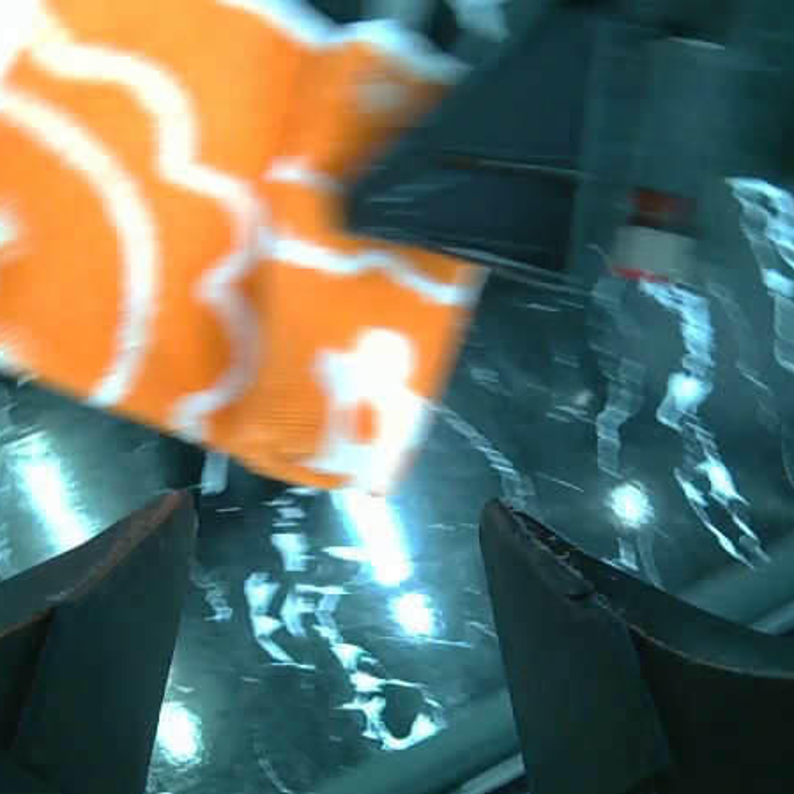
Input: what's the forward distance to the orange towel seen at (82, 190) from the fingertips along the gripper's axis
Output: Roughly 9.8 centimetres ahead of the tips.
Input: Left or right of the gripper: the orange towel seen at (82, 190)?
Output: left
